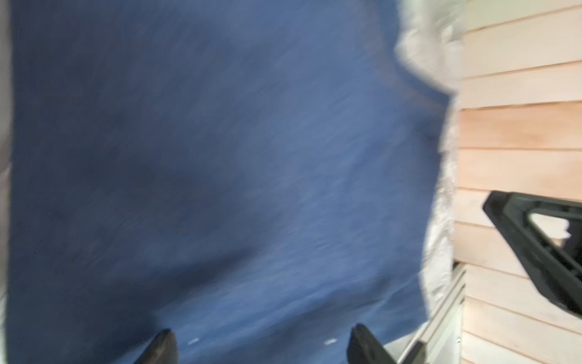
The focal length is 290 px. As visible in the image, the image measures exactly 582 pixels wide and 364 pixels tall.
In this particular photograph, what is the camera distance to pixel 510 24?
0.464 meters

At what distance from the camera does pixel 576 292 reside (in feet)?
0.584

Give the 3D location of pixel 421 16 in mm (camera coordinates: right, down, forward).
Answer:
(138, -166, 320)

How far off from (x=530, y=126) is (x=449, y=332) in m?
0.352

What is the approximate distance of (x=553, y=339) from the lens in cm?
53.8

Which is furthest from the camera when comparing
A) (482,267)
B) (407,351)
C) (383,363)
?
(482,267)

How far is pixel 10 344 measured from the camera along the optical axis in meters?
0.098

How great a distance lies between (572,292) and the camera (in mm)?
179

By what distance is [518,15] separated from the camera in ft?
1.494

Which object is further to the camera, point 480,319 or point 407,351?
point 480,319

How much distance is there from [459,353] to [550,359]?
0.139 m

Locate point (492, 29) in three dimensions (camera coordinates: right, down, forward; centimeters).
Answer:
(31.1, -22.4, 47.8)

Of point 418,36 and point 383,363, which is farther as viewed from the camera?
point 418,36

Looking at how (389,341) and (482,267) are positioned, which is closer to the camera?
(389,341)

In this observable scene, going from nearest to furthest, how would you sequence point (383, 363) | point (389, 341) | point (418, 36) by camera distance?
point (383, 363), point (389, 341), point (418, 36)

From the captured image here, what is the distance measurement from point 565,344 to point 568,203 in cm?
50.2

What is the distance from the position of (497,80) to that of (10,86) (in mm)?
598

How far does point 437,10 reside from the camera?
34.9cm

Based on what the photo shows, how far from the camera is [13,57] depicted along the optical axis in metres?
0.090

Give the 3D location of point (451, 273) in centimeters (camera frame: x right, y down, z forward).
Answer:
(27.1, 14.6, 52.4)

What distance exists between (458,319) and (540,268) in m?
0.483

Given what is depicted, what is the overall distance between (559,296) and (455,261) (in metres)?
0.464

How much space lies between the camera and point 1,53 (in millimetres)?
87
